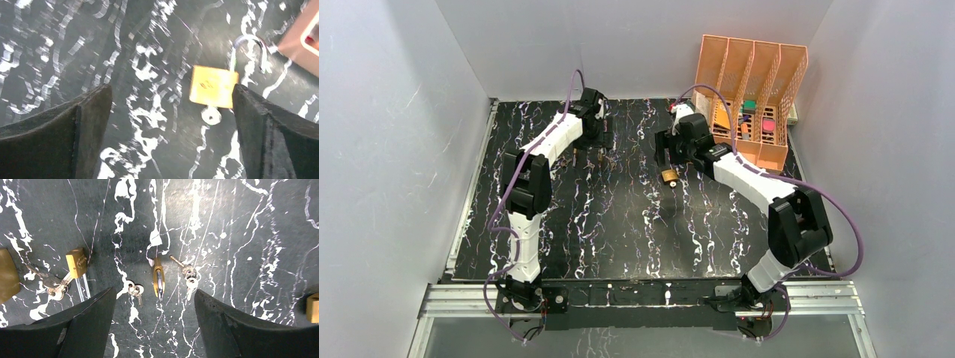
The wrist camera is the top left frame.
How far apart sideways are the gripper tips and the brass padlock @ (213,86), and in what direction?
=> right: 40 mm
What is the remaining forward travel for the fingers to reach the brass padlock @ (213,86)?
=> about 61 mm
Quick one: lateral offset from the jaws to the key @ (211,115)?
=> right: 39 mm
How far forward of the tool tip is the key @ (211,115), along the tool axis?
=> about 43 mm
